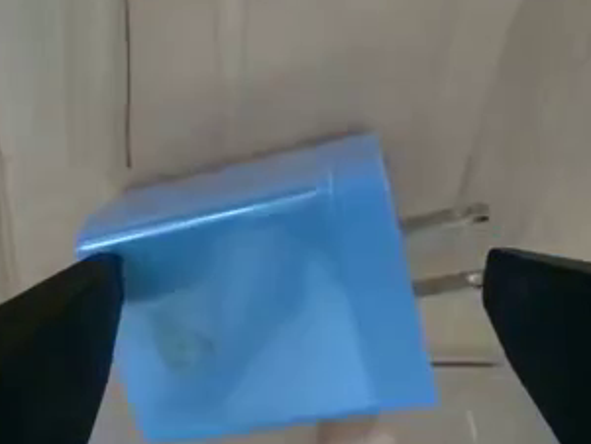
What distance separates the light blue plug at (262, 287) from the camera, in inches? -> 4.5
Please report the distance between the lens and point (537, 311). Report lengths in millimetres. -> 94
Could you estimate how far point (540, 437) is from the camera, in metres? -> 0.193
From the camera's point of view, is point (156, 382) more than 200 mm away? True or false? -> False
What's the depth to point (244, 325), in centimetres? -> 11.7
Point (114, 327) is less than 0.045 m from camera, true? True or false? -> False
